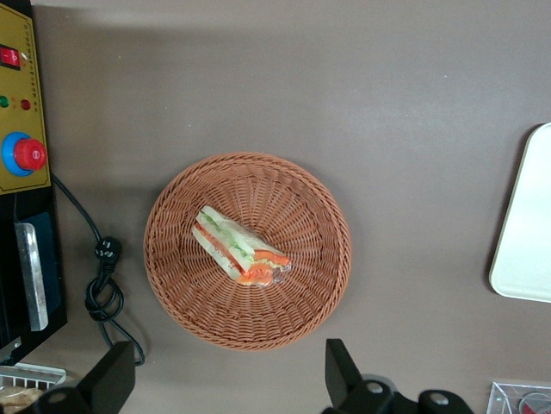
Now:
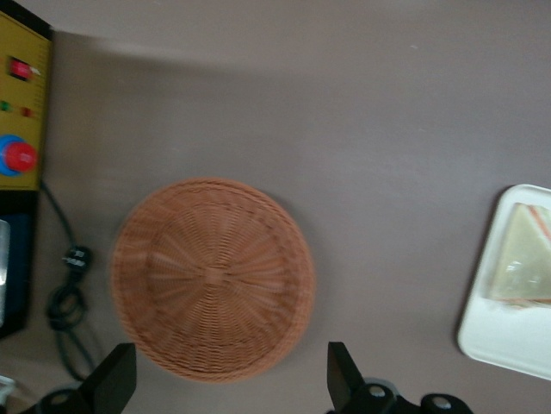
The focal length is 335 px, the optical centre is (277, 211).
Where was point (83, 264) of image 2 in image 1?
[111, 254]
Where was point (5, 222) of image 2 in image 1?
[30, 225]
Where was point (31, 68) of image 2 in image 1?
[20, 54]
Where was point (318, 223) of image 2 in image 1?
[346, 185]
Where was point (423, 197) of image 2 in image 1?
[449, 146]
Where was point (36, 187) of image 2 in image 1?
[50, 183]
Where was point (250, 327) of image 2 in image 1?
[289, 294]
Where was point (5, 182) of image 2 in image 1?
[20, 182]
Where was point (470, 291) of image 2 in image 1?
[500, 235]
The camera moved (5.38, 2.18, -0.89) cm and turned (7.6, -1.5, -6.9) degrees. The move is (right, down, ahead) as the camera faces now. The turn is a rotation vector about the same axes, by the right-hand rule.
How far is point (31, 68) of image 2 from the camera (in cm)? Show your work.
Same point in image 1: (20, 54)
Lens distortion: small
With the camera's turn undone = (20, 54) rotated by (-7.6, 1.5, 6.9) degrees = (64, 81)
Parallax in x = 64 - 31 = 33 px
Pixels from centre = 64 - 277 = -213 px
Depth = (focal length · move right - pixels from centre · move ahead) / parallax = (335 · 5.38 - (-213) · (-0.89)) / 33 = (1802.3 - 189.57) / 33 = 1612.73 / 33 = 48.9 cm
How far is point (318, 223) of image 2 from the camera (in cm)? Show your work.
Same point in image 1: (346, 185)
Lens distortion: small
With the camera's turn undone = (346, 185) rotated by (-7.6, 1.5, 6.9) degrees = (355, 238)
Parallax in x = 355 - 318 = 37 px
Pixels from centre = 355 - 277 = 78 px
Depth = (focal length · move right - pixels from centre · move ahead) / parallax = (335 · 5.38 - 78 · (-0.89)) / 37 = (1802.3 - (-69.42)) / 37 = 1871.72 / 37 = 50.6 cm
